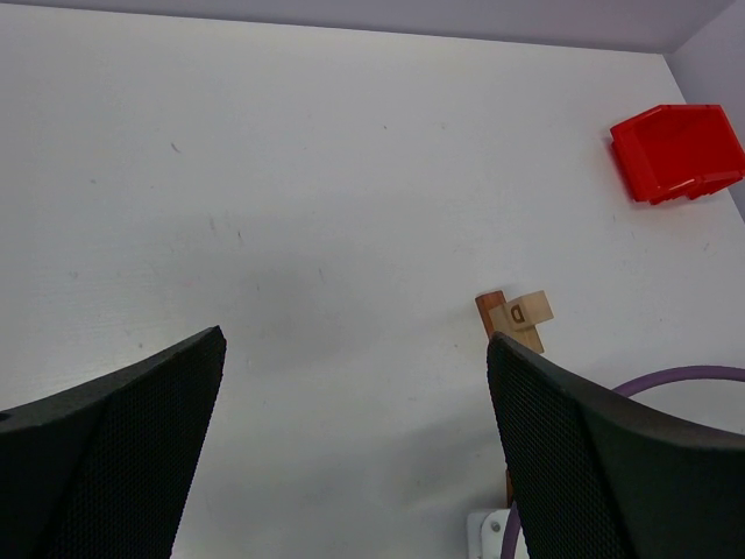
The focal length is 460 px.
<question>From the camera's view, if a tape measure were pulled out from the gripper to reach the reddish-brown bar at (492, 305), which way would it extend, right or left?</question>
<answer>Right.</answer>
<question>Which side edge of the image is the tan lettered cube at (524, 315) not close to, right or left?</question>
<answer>Left.</answer>
